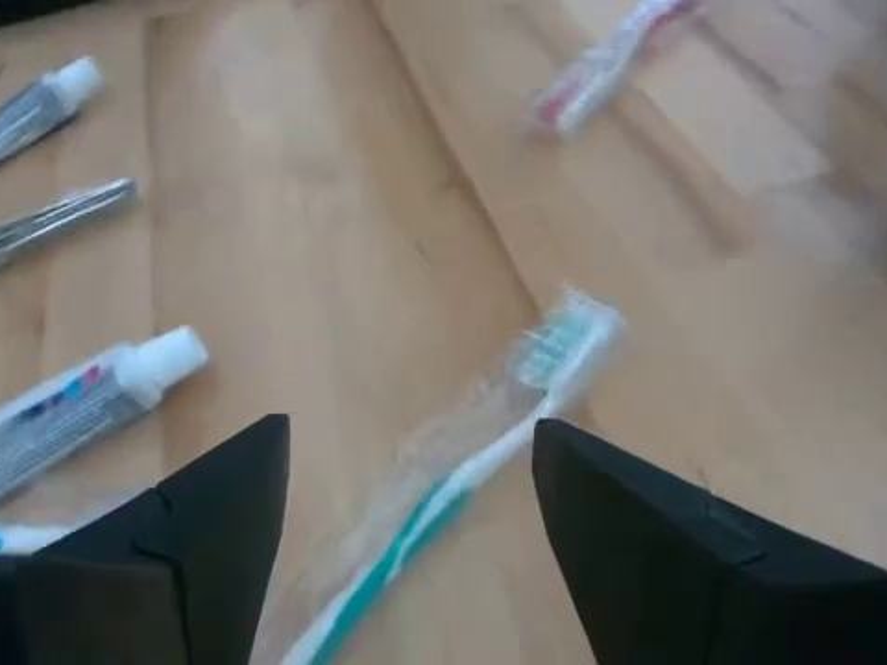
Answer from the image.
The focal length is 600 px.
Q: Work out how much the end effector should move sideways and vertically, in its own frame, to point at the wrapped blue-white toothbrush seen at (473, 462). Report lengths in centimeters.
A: Move the gripper 2.2 cm right and 4.4 cm down.
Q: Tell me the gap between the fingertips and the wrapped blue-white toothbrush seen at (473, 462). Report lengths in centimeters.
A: Something like 7.9 cm.
